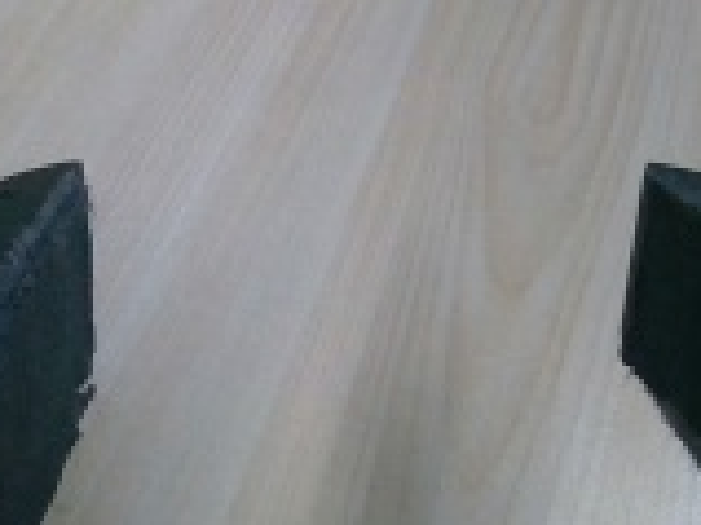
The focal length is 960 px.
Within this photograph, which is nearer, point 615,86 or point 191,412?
point 191,412

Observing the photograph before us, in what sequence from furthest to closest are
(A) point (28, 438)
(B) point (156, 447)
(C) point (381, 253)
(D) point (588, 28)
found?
(D) point (588, 28) → (C) point (381, 253) → (B) point (156, 447) → (A) point (28, 438)

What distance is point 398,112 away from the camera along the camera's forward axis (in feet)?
0.757

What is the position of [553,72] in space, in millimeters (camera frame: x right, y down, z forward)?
(51, -48, 243)

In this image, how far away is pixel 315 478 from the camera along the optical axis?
0.176 meters

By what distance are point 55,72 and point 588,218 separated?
13.2cm

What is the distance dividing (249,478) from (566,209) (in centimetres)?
9.3

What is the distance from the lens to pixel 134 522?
169mm

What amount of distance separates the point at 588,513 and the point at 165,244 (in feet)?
0.322

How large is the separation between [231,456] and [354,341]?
3.4 centimetres

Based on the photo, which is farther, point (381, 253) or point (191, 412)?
point (381, 253)

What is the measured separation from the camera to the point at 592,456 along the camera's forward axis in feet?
0.602

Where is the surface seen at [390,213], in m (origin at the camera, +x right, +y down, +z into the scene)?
(0.008, -0.011, 0.213)

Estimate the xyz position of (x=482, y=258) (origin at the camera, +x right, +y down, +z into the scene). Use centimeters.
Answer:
(2.8, -0.1, 20.8)

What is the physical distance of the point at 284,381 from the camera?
187 millimetres

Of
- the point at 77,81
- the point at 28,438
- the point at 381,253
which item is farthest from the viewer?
the point at 77,81

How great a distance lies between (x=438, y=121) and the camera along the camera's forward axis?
0.756 feet

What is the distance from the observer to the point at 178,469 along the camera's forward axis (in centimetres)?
17.5

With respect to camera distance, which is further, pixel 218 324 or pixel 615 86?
pixel 615 86

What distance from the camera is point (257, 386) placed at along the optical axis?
0.610 ft

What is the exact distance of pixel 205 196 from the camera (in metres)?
0.212
